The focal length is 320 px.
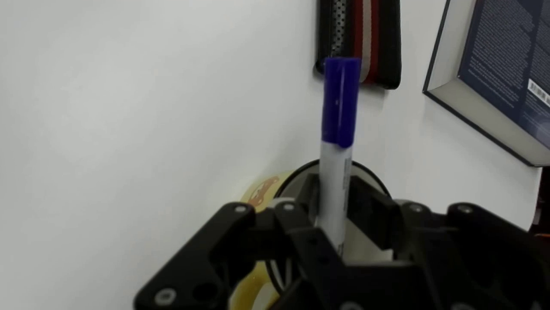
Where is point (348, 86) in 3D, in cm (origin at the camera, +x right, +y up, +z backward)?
(3.0, 2.9, -13.0)

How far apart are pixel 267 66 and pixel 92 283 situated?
0.21 m

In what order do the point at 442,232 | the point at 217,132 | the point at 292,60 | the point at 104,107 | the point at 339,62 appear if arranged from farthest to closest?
1. the point at 292,60
2. the point at 217,132
3. the point at 104,107
4. the point at 339,62
5. the point at 442,232

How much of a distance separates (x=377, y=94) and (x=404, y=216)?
23.2cm

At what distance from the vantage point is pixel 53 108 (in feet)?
0.69

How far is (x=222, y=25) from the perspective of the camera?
265mm

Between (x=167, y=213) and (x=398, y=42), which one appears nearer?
(x=167, y=213)

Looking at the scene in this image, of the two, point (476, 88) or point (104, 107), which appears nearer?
point (104, 107)

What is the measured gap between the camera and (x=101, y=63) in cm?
22.5

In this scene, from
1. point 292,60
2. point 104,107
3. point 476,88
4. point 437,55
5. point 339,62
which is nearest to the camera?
point 339,62

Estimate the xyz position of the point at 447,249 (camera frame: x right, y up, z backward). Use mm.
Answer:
(49, -27, -91)

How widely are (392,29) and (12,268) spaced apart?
352 millimetres

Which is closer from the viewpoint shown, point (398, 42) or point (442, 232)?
point (442, 232)

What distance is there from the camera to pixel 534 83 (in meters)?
0.37

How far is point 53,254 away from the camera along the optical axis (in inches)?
7.91

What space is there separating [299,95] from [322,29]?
0.214ft

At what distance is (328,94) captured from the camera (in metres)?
0.13

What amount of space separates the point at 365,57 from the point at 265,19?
9.7cm

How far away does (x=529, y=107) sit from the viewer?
357 mm

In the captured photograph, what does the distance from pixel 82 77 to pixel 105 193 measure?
8.2 centimetres

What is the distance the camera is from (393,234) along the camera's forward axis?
10.1cm

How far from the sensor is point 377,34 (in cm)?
29.7

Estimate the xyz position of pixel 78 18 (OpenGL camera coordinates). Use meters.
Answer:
(-0.139, 0.097, -0.222)
